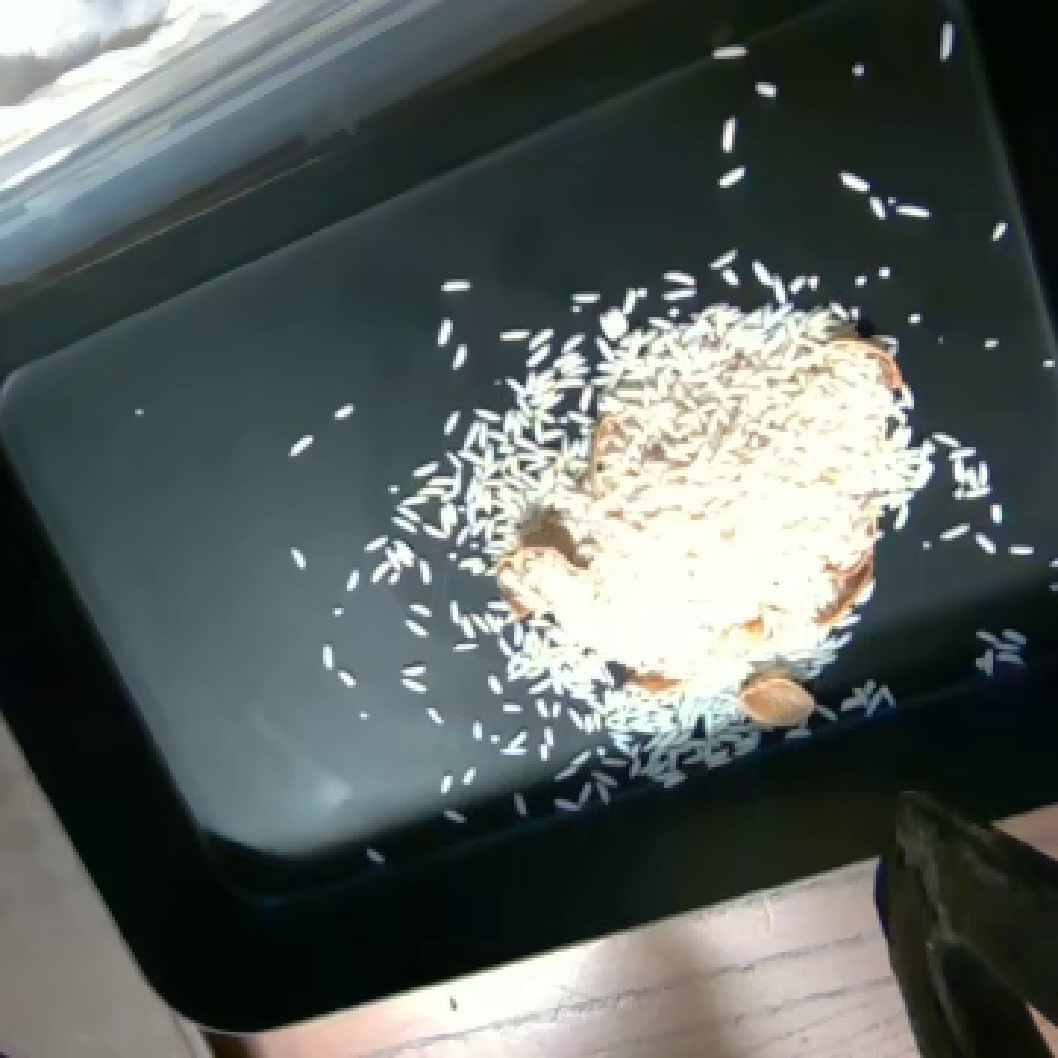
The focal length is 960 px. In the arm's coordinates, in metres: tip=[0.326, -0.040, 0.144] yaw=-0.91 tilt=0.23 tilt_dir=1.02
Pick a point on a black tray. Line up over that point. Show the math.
Black tray: at (95, 486)
Going straight down, the gripper lands at: (448, 533)
Gap right in the image ~ -0.093 m
Gap up in the image ~ 0.010 m
Image right, in the arm's axes = (cos(yaw), sin(yaw)) = (cos(-0.91), sin(-0.91)) = (0.614, -0.790)
Image up, in the arm's axes = (-sin(yaw), cos(yaw)) = (0.790, 0.614)
Move = gap right * image right + gap up * image up = -0.093 * (0.614, -0.790) + 0.010 * (0.790, 0.614) = (-0.049, 0.080) m
Target = tip + move = (0.326, -0.040) + (-0.049, 0.080) = (0.277, 0.040) m
Length of the move = sqrt((-0.049)**2 + 0.080**2) = 0.094 m
Lined up before the move (within 0.02 m)? 0.094 >= 0.02, so no
